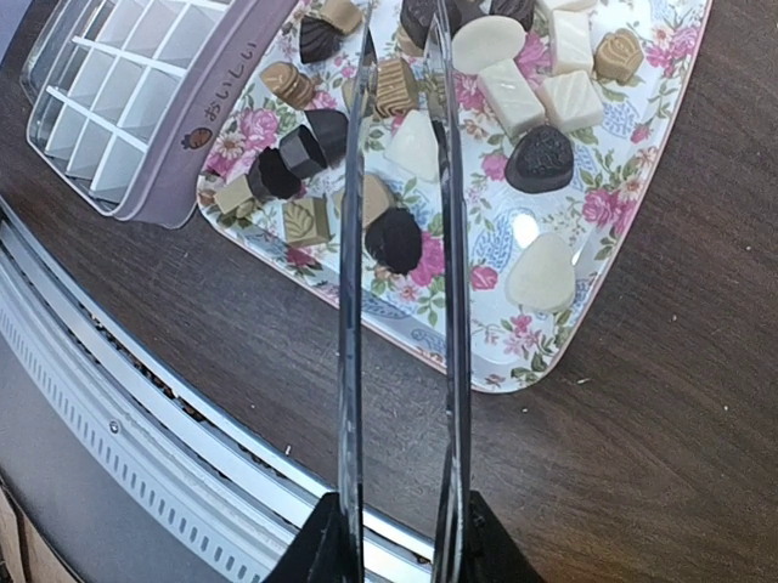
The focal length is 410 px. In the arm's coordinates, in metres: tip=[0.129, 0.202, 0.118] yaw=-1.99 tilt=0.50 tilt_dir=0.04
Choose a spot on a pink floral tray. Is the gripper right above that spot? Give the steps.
Pink floral tray: at (517, 345)
Where the gripper would land: (453, 402)
Gap right in the picture ≈ 0.031 m
Gap up in the picture ≈ 0.029 m
Picture right, in the arm's axes = (cos(yaw), sin(yaw)) = (cos(-1.99), sin(-1.99)) = (-0.407, -0.913)
Picture up, in the arm's axes = (-sin(yaw), cos(yaw)) = (0.913, -0.407)
Move = gap right * picture right + gap up * picture up = 0.031 * (-0.407, -0.913) + 0.029 * (0.913, -0.407) = (0.014, -0.040) m
New position = tip + move = (0.129, 0.202) + (0.014, -0.040) = (0.143, 0.162) m
Distance to move = sqrt(0.014^2 + (-0.040)^2) = 0.042 m
Lined up (within 0.02 m)? 0.042 >= 0.02, so no
